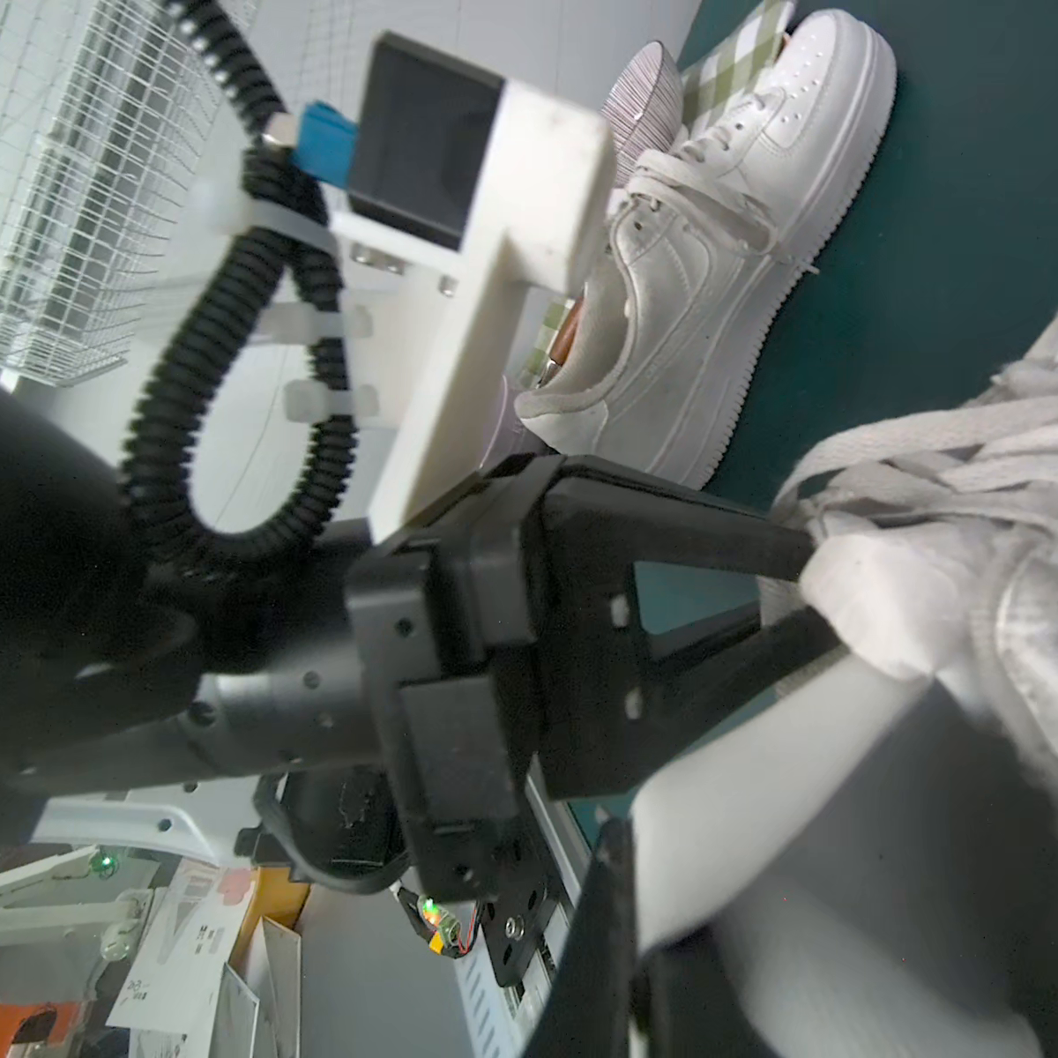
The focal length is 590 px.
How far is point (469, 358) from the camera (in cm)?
11.7
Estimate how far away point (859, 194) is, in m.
0.33
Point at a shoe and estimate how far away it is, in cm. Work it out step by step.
Pixel: (730, 214)
Edge pixels: (628, 194), (796, 280)
Size in pixels = sqrt((796 - 628)^2 + (280 - 194)^2) = 189 px
True size ≈ 10.4 cm
Distance from the camera = focal length * true size / size in pixels = 590 * 10.4 / 189 = 32.5 cm
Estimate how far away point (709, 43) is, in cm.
53.6
